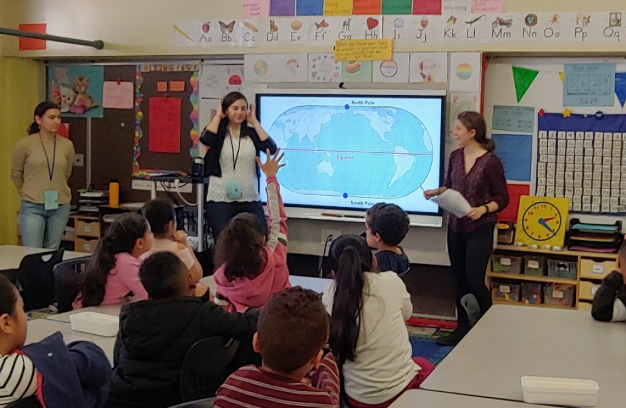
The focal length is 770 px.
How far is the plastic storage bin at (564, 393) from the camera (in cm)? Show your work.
Edge pixels: (521, 388), (598, 392)
Actual size: about 19.7 cm
Size in pixels = sqrt((598 - 521)^2 + (392 - 388)^2) = 77 px
Distance = focal length * actual size / size in pixels = 770 * 19.7 / 77 = 197.0 cm
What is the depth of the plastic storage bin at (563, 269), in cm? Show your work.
Edge pixels: (547, 267), (576, 270)
Actual size: about 19.6 cm
Size in pixels = sqrt((576 - 547)^2 + (270 - 267)^2) = 29 px
Distance = focal length * actual size / size in pixels = 770 * 19.6 / 29 = 520.4 cm
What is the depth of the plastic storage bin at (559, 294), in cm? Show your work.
Edge pixels: (543, 294), (575, 294)
Actual size: about 21.3 cm
Size in pixels = 575 - 543 = 32 px
Distance = focal length * actual size / size in pixels = 770 * 21.3 / 32 = 512.5 cm
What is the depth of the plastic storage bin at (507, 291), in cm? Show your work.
Edge pixels: (490, 289), (520, 291)
Actual size: about 20.3 cm
Size in pixels = sqrt((520 - 490)^2 + (291 - 289)^2) = 30 px
Distance = focal length * actual size / size in pixels = 770 * 20.3 / 30 = 521.0 cm
